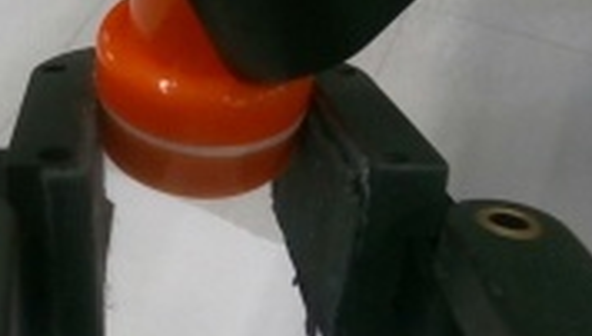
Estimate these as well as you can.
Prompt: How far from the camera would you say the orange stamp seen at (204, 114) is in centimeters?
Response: 8.6 cm

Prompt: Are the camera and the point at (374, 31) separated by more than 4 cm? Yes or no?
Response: yes

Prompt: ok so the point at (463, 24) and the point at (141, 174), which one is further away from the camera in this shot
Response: the point at (463, 24)

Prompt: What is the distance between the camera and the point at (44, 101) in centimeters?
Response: 8.5 cm

